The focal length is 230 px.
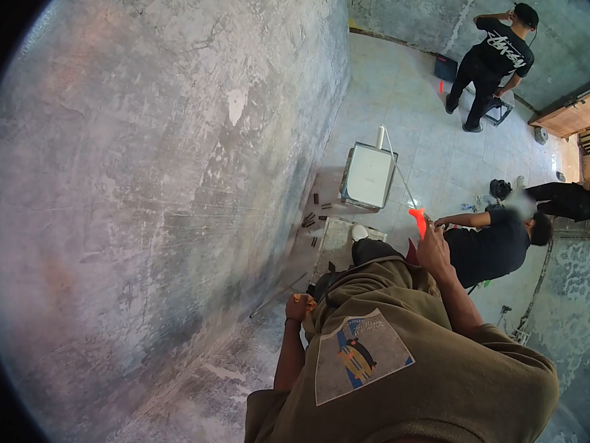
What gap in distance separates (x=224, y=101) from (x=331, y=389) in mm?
699

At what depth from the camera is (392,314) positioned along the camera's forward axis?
0.314m

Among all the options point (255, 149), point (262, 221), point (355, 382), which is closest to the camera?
point (355, 382)

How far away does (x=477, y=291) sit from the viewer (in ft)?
5.810

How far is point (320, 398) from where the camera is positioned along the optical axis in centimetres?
20.5

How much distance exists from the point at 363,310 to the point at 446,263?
0.218 meters

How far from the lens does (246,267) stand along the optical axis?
1.179 meters

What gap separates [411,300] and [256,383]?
35.49 inches

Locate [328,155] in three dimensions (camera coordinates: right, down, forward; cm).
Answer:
(30.3, -62.1, 205.6)

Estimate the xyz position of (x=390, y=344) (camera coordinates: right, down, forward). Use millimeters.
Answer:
(116, 155, 237)

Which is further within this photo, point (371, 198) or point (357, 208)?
point (357, 208)

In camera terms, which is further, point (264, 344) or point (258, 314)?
point (258, 314)

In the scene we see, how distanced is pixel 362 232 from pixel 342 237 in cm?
12.3

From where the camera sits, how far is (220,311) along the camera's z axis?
1.004 m

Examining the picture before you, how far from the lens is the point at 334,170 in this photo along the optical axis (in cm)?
209.8

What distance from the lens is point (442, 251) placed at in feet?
1.391

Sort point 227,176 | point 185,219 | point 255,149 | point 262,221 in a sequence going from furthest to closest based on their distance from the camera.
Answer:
point 262,221
point 255,149
point 227,176
point 185,219

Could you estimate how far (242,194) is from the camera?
0.903m

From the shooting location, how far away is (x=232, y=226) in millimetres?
907

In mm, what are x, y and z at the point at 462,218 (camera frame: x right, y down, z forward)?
(900, -17, 985)

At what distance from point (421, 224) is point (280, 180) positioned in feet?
2.903

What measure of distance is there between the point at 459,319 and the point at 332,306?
0.270 m

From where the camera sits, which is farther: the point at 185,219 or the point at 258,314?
the point at 258,314
